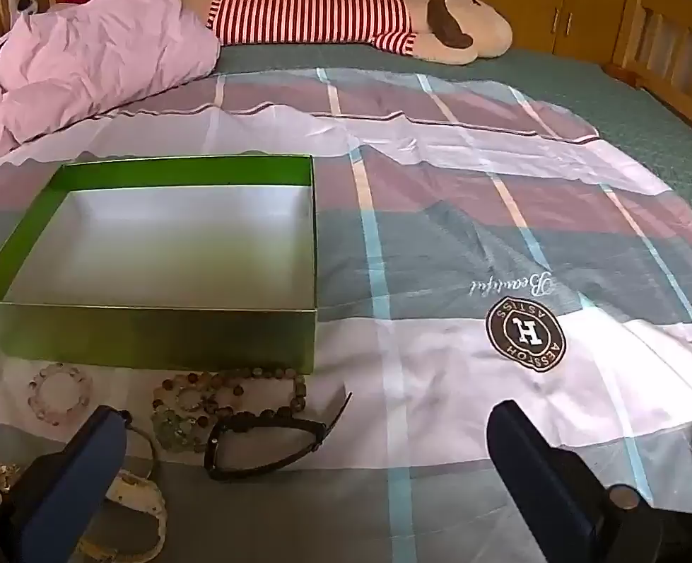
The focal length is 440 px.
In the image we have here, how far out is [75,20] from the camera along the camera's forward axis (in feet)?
1.945

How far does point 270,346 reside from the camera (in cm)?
29.3

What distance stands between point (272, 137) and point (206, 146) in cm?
9.4

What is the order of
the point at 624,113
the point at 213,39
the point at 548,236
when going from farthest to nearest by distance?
the point at 624,113 → the point at 213,39 → the point at 548,236

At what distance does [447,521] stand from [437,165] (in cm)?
44.5

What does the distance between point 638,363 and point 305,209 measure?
0.372 meters

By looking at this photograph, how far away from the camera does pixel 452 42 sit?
94.1 centimetres

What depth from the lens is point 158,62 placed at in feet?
2.155

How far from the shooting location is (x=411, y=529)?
24.1 centimetres

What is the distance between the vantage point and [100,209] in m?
0.419

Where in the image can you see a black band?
(268, 442)

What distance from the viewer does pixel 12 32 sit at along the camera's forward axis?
0.520 meters

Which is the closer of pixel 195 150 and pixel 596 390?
pixel 596 390

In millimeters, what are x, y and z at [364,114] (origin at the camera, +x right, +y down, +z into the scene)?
(33, -268, 668)

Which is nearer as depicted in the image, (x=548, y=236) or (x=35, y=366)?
(x=35, y=366)

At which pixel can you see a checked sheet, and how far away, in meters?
(456, 262), 0.424 meters

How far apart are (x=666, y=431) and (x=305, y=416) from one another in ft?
1.045

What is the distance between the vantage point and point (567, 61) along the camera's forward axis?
1242mm

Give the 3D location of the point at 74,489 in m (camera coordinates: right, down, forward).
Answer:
(-0.058, 0.046, 0.073)
